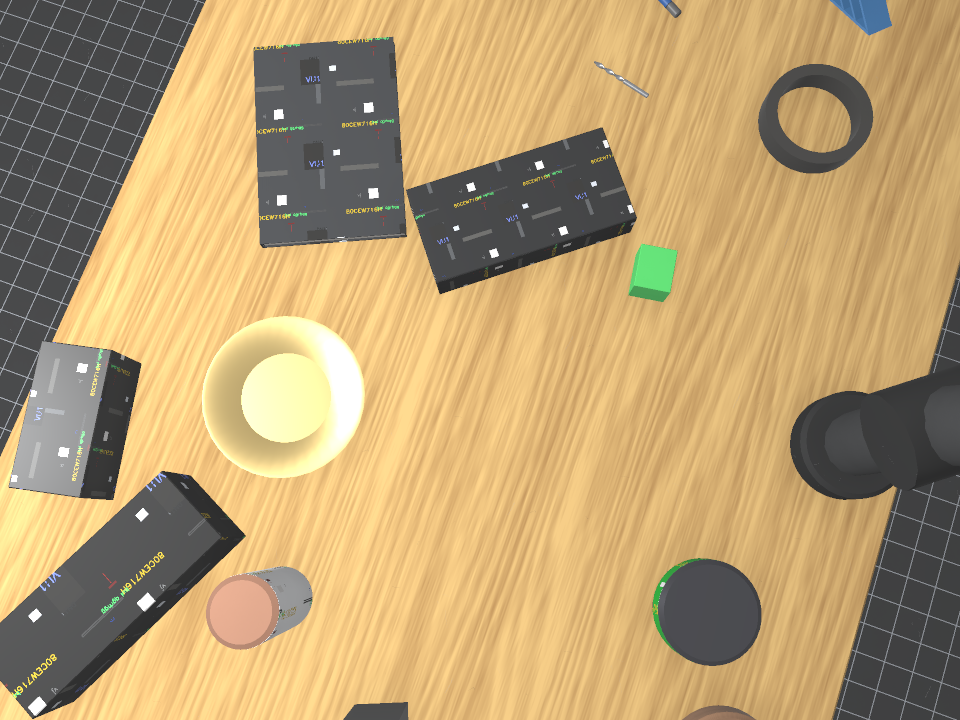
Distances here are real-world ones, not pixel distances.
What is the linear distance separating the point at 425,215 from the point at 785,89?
0.354 m

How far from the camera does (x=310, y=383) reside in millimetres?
817

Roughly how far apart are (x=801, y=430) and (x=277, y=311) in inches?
18.64

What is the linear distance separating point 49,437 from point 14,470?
1.48 inches

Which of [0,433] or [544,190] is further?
[0,433]

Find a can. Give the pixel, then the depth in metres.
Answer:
(707, 611), 0.748 metres

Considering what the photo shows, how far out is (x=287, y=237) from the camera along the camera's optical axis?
833mm

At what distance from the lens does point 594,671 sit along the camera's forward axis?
0.774m

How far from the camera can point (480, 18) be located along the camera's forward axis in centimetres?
88.3

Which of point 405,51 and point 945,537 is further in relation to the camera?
point 945,537

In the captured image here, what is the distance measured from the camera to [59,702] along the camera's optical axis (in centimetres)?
73.2

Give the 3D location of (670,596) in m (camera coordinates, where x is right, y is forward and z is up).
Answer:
(0.156, 0.750, -0.194)

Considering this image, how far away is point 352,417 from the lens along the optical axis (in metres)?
0.801

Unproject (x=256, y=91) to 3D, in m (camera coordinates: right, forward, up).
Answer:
(-0.210, 0.859, 0.253)

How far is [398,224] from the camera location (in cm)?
83.4

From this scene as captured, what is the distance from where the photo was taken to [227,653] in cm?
78.1

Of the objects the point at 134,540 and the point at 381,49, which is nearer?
the point at 134,540

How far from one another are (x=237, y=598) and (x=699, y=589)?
0.368 m
